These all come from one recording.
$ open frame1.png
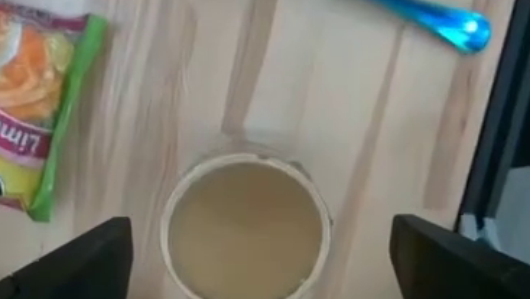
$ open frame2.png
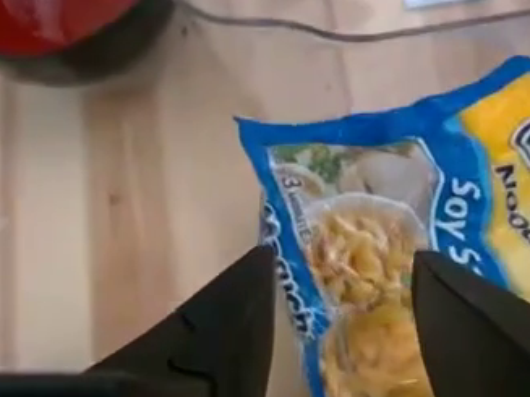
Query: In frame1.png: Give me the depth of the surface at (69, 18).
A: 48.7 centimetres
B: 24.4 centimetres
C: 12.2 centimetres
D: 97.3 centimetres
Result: B
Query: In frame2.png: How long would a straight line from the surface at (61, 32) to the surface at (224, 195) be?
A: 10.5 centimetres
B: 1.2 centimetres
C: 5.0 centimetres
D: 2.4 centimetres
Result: A
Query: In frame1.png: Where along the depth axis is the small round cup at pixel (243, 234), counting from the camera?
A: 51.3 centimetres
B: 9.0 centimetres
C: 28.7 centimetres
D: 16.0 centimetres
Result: D
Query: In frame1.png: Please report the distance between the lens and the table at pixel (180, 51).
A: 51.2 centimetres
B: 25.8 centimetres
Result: B
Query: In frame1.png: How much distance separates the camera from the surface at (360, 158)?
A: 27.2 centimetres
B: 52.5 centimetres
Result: A
